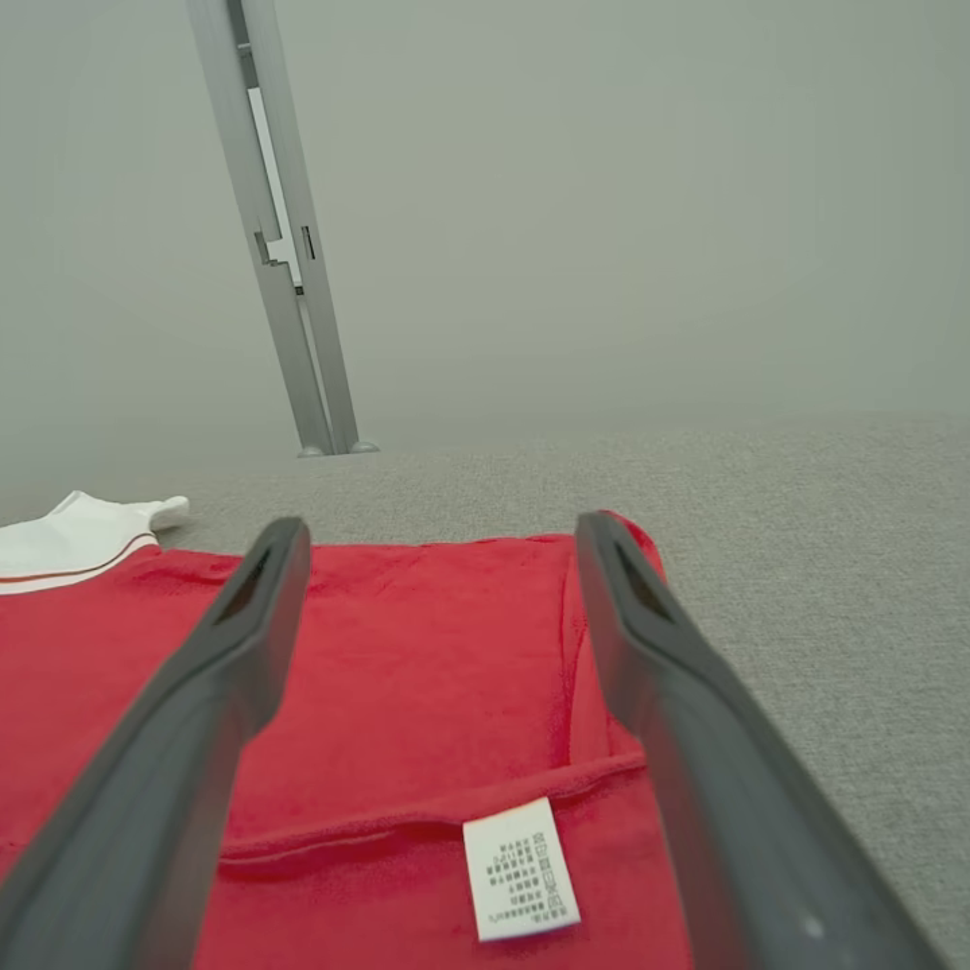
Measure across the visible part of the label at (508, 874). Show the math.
Physical size ≈ 2.6 cm
Endpoints: (470, 885), (564, 859)
Size in pixels = √((564 - 470)² + (885 - 859)²) = 98 px
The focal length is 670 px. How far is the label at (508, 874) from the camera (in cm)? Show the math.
Depth = focal length · physical size / size in pixels = 670 · 2.6 / 98 = 17.8 cm
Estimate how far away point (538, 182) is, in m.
0.69
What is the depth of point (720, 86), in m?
0.64
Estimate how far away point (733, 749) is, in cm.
6.7
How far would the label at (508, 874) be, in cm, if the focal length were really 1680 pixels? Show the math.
Depth = focal length · physical size / size in pixels = 1680 · 2.6 / 98 = 44.6 cm
